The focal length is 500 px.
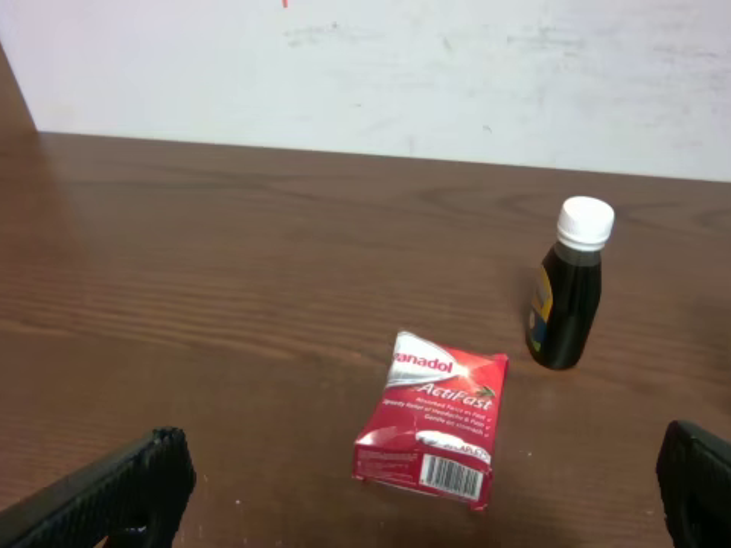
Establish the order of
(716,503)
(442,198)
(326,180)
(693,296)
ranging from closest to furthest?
(716,503)
(693,296)
(442,198)
(326,180)

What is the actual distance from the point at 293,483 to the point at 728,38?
1.819 ft

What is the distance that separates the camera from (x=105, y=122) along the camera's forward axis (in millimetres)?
642

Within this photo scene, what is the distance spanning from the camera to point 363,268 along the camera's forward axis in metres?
0.417

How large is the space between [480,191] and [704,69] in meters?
0.257

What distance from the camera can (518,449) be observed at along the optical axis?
10.73 inches

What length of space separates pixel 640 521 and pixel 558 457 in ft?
0.162

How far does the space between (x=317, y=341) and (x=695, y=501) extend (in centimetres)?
28.6

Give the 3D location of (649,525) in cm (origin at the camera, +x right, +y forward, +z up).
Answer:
(14.3, 23.4, -12.7)

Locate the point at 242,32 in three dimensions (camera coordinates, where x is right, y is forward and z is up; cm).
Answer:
(-12.8, 53.6, 25.6)

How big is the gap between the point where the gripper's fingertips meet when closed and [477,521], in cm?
17.8

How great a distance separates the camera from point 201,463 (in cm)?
27.6

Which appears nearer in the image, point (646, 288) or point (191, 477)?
point (191, 477)

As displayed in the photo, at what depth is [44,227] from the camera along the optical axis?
0.482 m

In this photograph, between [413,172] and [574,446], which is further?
[413,172]

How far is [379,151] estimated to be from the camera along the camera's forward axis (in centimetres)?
58.8

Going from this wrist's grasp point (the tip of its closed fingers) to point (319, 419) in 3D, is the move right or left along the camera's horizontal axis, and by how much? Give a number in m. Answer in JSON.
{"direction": "left", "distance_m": 0.035}

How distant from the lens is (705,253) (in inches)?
16.67

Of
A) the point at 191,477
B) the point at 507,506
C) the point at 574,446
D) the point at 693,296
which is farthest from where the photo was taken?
the point at 693,296

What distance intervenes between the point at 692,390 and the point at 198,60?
57.0 centimetres

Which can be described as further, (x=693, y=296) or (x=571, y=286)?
(x=693, y=296)

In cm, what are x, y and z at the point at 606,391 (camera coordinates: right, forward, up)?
(15.5, 30.3, -7.6)

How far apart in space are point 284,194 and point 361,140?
122 mm

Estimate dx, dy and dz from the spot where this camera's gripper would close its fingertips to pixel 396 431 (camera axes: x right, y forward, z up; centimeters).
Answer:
(0.8, 15.2, -4.5)

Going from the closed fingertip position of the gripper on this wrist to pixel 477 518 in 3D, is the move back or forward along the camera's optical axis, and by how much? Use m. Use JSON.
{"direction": "forward", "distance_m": 0.148}

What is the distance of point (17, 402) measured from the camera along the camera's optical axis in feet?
1.034

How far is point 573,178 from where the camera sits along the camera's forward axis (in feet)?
1.792
